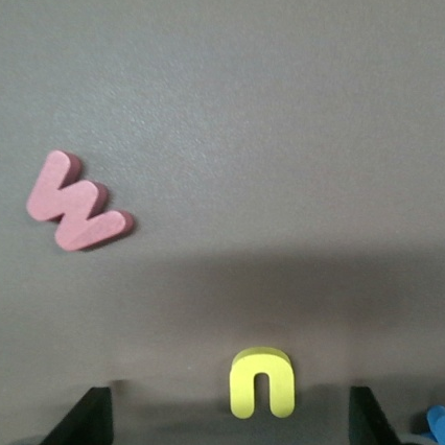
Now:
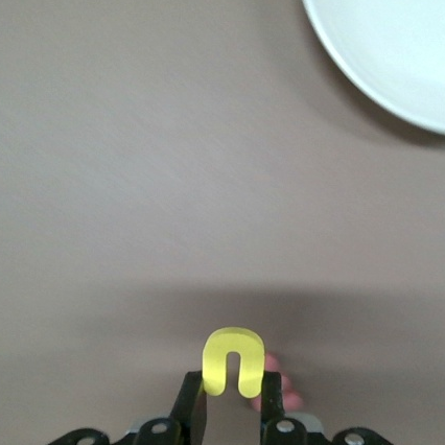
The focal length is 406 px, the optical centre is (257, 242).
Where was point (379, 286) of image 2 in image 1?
[237, 9]
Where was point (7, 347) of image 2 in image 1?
out of view
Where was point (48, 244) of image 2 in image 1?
out of view
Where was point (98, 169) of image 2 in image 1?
out of view
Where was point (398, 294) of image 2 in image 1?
[273, 16]
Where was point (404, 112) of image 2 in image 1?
out of view
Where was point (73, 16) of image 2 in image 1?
out of view
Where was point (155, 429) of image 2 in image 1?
on the gripper
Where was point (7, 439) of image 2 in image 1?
out of view
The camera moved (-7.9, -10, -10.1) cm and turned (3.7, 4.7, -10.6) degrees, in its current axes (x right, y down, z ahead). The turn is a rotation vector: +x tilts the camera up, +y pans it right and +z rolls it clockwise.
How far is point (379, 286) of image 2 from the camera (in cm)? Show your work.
In image 1: (237, 9)
Lens distortion: small
Corrected for the turn = (237, 9) rotated by (-3.7, -4.7, 10.6) degrees = (245, 39)
Shift in y = 39 - 286 = -247 px
Pixels from centre = 39 - 242 = -203 px
Depth = (focal length * move down - pixels from centre * move ahead) / shift = (406 * (-10) - (-203) * (-10.1)) / (-247) = (-4060 - 2050.3) / (-247) = -6110.3 / (-247) = 24.7 cm
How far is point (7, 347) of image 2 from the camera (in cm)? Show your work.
In image 1: out of view, so can't triangulate
Estimated depth ≈ 23.1 cm
